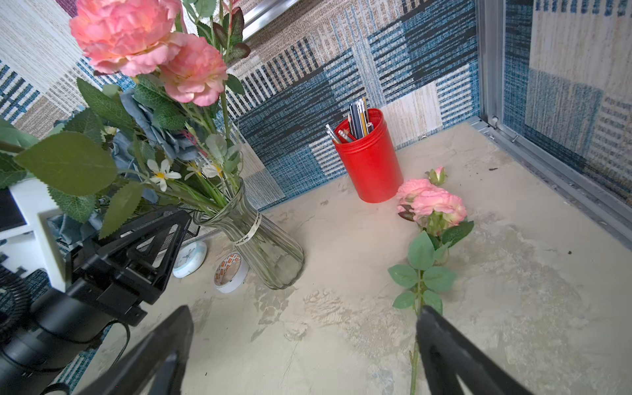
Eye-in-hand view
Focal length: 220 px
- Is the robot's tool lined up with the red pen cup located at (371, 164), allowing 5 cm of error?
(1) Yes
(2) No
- (2)
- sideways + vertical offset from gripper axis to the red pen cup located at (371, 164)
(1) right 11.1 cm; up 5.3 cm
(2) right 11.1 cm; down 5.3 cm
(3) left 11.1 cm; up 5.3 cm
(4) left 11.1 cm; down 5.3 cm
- (2)
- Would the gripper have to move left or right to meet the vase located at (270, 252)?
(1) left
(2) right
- (1)
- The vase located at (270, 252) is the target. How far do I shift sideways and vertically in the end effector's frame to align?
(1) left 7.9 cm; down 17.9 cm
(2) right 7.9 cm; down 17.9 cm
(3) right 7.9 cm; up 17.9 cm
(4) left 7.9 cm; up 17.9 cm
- (1)
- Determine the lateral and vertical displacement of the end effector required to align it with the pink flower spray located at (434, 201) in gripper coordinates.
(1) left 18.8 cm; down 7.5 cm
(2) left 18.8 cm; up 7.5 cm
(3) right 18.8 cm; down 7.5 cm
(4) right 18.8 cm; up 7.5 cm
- (3)
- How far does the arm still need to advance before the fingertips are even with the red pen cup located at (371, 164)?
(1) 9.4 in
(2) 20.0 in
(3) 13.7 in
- (3)
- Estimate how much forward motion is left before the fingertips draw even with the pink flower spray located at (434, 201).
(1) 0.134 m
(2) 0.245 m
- (2)
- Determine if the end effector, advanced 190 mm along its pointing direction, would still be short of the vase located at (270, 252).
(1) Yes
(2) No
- (1)
